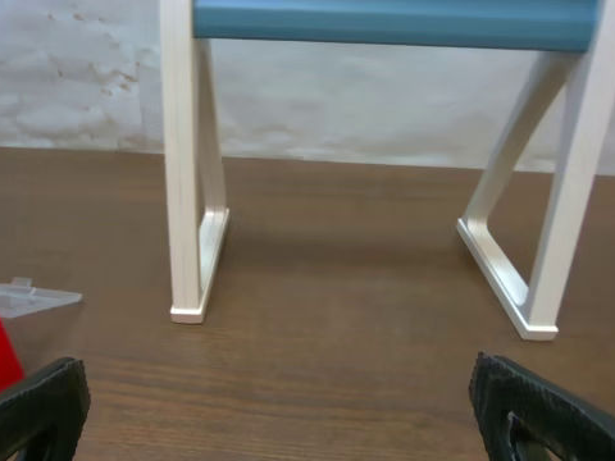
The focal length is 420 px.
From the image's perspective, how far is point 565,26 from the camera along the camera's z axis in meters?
0.279

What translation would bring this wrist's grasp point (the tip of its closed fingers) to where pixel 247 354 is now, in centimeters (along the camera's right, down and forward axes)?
(-4.0, 6.3, 21.8)

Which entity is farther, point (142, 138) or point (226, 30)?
point (142, 138)

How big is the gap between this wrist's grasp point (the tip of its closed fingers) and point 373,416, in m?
0.210

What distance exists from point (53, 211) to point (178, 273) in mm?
247

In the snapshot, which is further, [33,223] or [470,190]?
[470,190]

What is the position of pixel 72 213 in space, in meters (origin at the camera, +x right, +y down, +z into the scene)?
(-0.272, -0.020, 0.468)

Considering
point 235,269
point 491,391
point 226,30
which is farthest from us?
point 235,269

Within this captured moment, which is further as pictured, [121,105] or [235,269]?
[121,105]

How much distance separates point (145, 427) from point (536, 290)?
0.300 metres

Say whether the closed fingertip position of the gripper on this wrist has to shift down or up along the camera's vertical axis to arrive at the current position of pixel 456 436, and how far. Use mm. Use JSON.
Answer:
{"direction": "down", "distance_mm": 101}

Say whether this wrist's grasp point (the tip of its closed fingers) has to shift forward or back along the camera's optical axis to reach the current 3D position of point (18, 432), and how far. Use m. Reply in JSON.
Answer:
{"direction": "back", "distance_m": 0.027}

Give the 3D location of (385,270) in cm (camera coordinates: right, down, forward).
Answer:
(7.5, 4.0, 41.6)

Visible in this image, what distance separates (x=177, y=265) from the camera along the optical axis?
32.2 centimetres

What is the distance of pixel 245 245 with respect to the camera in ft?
1.435

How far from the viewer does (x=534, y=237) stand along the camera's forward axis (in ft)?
1.584

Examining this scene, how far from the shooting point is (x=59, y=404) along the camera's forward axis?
0.277 ft

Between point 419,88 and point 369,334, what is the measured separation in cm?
38.3

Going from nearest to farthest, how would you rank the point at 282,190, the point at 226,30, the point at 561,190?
the point at 226,30
the point at 561,190
the point at 282,190

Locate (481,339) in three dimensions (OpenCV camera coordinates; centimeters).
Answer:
(13.9, 8.9, 34.7)

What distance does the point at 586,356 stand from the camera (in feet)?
1.110

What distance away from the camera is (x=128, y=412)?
268 millimetres

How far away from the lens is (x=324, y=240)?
17.85 inches

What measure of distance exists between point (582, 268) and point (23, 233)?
1.904ft

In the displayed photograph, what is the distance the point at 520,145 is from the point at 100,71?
1.734 ft

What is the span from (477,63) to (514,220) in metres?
0.219

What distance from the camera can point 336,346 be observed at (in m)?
0.331
